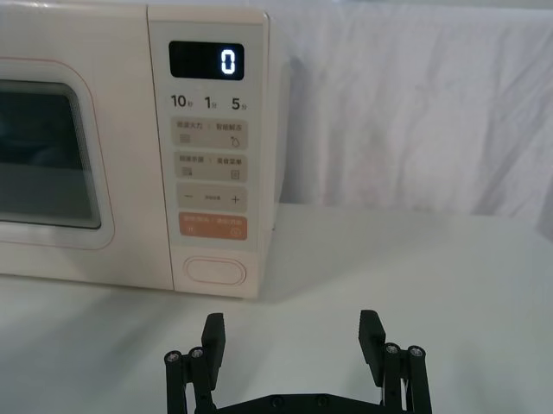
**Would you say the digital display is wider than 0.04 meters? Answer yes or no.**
no

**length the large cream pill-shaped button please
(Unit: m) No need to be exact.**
roughly 0.06 meters

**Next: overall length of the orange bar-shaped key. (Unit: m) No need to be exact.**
roughly 0.06 meters

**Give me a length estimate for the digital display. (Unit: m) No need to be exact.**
roughly 0.05 meters

